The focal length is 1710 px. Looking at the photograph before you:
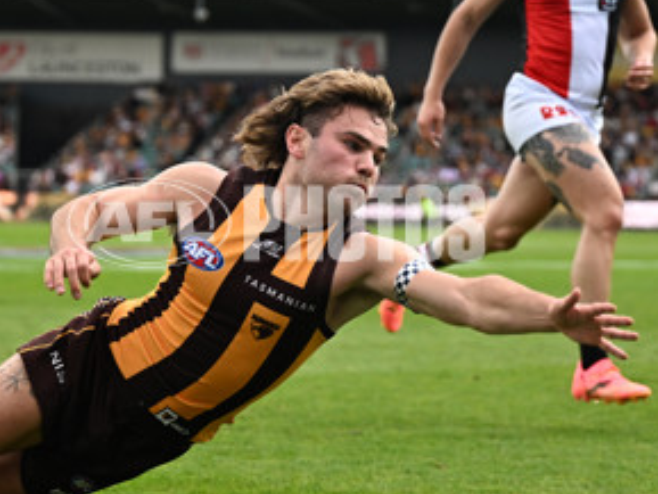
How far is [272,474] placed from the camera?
21.9 ft

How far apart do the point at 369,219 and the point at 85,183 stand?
400 inches

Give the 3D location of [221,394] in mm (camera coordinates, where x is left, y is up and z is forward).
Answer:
(291, -402, 4632)

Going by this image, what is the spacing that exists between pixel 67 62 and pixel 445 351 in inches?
1737

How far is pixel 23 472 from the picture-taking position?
4.85m

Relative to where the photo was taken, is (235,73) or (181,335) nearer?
(181,335)

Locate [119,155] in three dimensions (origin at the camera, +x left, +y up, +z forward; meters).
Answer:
(6.41, 2.79, 52.02)

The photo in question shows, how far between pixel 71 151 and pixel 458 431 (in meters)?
45.6

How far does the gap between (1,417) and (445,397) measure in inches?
197

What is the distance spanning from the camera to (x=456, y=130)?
52057 millimetres

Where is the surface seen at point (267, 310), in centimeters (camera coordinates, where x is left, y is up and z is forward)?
(16, -17, 450)

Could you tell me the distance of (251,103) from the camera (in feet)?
175

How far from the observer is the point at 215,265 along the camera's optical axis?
180 inches

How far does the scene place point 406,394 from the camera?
9.46 meters

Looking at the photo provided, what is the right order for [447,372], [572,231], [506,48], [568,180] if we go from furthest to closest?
[506,48] > [572,231] > [447,372] > [568,180]

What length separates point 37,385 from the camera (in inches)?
183

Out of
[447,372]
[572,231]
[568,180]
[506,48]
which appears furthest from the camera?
[506,48]

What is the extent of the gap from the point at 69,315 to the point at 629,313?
493 cm

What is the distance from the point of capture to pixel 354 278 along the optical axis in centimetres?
450

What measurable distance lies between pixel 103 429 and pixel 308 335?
2.06 ft

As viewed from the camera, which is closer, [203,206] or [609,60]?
[203,206]

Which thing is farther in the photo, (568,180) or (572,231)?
(572,231)

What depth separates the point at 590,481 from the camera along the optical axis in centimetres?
659
